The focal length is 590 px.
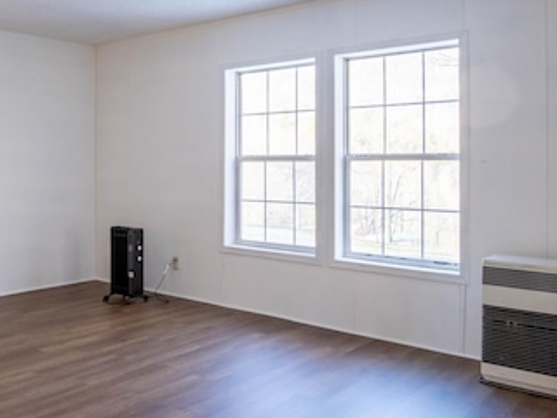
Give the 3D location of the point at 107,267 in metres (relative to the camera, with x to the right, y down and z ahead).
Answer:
(-1.92, 0.65, 6.50)

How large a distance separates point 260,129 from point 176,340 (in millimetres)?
2026

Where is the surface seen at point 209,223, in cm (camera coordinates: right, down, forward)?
(-66, 13, 558)

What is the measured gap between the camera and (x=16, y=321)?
4.76m

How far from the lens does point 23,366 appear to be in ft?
12.3

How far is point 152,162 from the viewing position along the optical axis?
5.96m

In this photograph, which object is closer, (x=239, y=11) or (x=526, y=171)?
(x=526, y=171)

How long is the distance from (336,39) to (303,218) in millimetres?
1507

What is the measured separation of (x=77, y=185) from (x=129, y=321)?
209 cm

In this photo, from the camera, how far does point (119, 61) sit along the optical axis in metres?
6.17

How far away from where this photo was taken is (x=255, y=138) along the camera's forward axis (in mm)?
5412

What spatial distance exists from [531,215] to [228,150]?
257cm

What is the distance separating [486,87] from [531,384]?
183cm

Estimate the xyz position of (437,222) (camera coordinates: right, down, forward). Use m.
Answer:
(1.11, 0.08, 4.42)

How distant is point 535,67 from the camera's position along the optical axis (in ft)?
12.8

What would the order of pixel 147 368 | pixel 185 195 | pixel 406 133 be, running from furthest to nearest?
pixel 185 195
pixel 406 133
pixel 147 368

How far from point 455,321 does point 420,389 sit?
795 millimetres

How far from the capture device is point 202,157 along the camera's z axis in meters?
5.56

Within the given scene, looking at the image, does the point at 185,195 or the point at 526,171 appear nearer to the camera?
the point at 526,171

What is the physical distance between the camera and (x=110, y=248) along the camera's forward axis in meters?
6.01

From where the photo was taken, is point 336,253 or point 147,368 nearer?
point 147,368

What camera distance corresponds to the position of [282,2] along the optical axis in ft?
15.7

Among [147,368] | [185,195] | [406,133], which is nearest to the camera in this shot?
[147,368]
